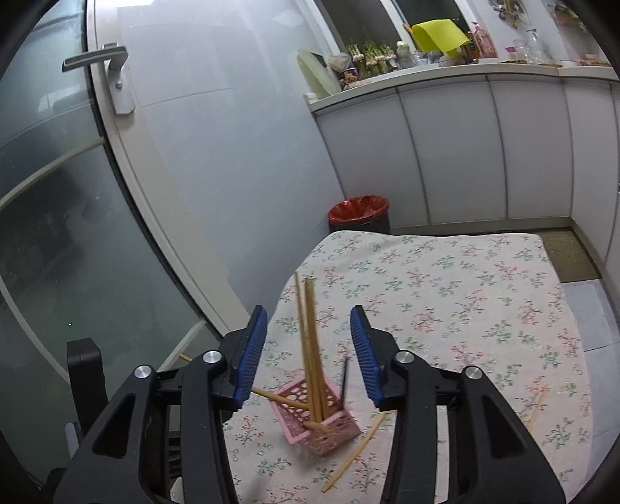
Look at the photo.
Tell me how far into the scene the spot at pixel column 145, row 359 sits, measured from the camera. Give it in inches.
It's 11.4 in away.

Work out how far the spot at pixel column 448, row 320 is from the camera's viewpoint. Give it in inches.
It's roughly 13.7 in from the lens.

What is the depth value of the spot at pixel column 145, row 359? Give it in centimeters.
Close to 29.1 cm.

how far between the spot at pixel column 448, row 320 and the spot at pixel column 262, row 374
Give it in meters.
Estimated: 0.346 m.

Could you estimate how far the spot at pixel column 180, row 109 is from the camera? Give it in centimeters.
About 45.4 cm.

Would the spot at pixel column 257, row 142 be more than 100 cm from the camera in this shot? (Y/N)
N.

